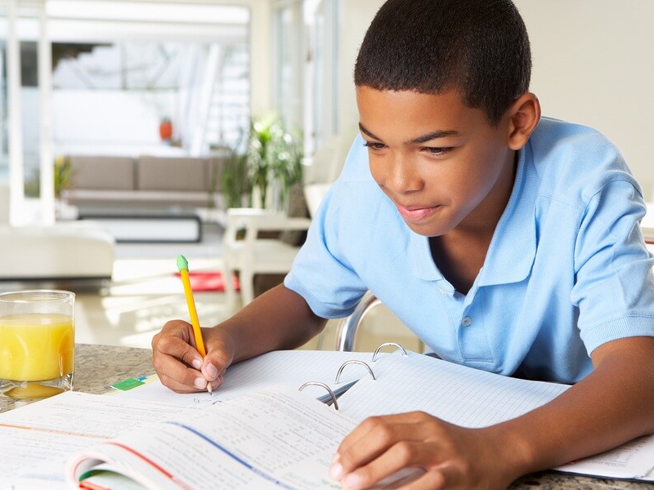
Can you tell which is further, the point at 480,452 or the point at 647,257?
the point at 647,257

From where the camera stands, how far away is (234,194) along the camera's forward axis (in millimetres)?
6497

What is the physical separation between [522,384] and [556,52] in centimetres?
437

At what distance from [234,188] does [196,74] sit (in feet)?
19.8

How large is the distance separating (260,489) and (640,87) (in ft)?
15.0

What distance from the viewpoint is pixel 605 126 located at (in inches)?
188

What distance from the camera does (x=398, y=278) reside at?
105 cm

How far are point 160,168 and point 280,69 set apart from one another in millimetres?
2962

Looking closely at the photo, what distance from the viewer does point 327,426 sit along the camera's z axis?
27.8 inches

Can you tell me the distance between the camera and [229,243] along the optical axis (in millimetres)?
4808

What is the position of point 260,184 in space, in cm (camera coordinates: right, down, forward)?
(-51, -46, 643)

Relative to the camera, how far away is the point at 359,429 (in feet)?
1.99

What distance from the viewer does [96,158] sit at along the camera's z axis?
10.3 meters

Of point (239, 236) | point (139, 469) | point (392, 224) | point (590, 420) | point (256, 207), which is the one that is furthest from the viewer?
point (256, 207)

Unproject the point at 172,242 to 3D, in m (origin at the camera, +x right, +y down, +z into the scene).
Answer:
(-1.52, -0.02, 8.17)

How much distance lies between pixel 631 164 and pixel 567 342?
4038 millimetres

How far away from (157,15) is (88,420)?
32.9 ft

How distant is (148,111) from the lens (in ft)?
40.2

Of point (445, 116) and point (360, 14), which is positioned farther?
point (360, 14)

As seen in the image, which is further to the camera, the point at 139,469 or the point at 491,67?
the point at 491,67

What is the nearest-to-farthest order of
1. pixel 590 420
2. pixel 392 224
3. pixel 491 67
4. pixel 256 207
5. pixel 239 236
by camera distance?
pixel 590 420 → pixel 491 67 → pixel 392 224 → pixel 239 236 → pixel 256 207

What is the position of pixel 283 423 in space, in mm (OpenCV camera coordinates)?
(-36, 148, 692)

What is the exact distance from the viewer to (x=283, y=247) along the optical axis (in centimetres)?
468
